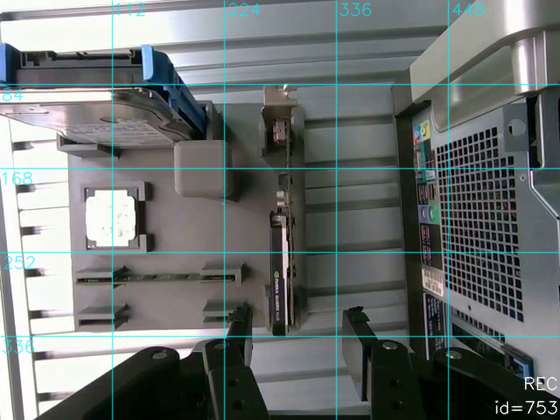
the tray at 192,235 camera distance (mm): 320
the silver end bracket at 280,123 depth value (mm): 239
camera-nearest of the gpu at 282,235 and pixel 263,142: gpu at 282,235
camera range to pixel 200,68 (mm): 323
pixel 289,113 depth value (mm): 220
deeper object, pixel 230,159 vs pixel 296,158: pixel 296,158
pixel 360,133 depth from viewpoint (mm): 324
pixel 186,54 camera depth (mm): 322
